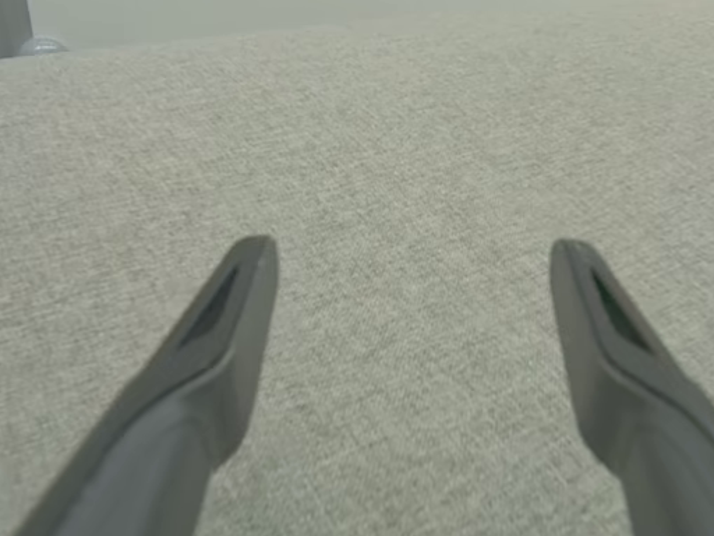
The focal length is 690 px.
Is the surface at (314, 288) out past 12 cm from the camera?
Yes.

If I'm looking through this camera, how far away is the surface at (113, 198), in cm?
18.4 cm.

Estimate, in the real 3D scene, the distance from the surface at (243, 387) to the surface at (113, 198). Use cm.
11.5 cm.

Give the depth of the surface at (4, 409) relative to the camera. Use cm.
13.2 cm.

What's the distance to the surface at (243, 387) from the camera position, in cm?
8.7 cm.

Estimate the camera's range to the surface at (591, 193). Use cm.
20.8 cm.

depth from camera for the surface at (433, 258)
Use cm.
17.7 cm.

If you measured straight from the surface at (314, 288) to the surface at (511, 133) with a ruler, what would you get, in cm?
10.7 cm.

